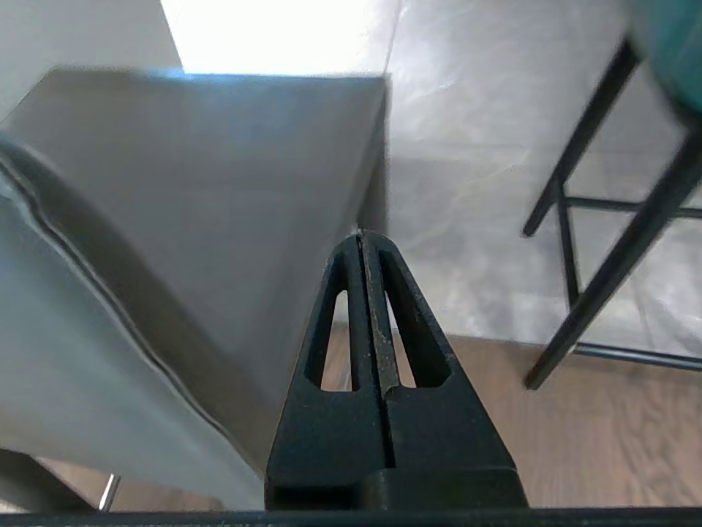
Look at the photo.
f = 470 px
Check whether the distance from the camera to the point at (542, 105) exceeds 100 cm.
Yes
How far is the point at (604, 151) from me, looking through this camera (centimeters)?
128.2 cm
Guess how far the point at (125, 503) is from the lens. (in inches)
31.4 in
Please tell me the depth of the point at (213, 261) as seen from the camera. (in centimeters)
34.2 cm
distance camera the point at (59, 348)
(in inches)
5.3 in
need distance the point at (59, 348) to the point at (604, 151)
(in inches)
55.4 in
